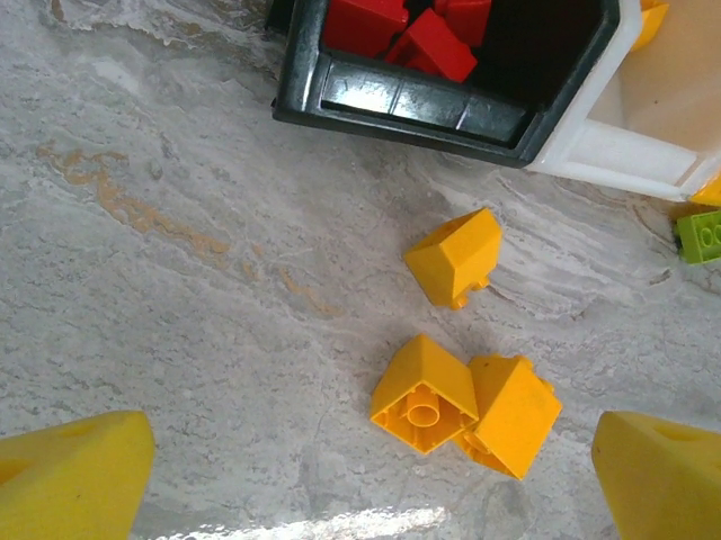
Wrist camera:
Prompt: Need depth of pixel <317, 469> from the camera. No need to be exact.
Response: approx. 18 centimeters

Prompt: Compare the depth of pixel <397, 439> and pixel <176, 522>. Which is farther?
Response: pixel <397, 439>

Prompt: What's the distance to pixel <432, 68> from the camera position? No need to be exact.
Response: approx. 19 centimeters

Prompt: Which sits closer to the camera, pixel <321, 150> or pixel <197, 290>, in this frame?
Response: pixel <197, 290>

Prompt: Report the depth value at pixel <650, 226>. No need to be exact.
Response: approx. 28 centimeters

